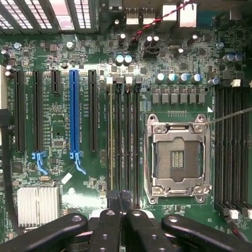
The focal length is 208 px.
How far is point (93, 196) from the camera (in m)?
0.237
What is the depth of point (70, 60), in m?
0.233
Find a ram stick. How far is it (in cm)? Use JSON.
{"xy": [111, 136], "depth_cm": 23.3}
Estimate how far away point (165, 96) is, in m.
0.228
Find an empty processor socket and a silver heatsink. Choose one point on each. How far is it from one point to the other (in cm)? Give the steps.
Empty processor socket: pixel (178, 157), depth ≈ 23.5 cm
Silver heatsink: pixel (37, 204), depth ≈ 22.8 cm
Difference across the image ≈ 16.7 cm
Depth difference = 23.5 − 22.8 = 0.7 cm
Total distance = √(difference across the image² + depth difference²) = √(16.7² + 0.7²) = 16.7 cm
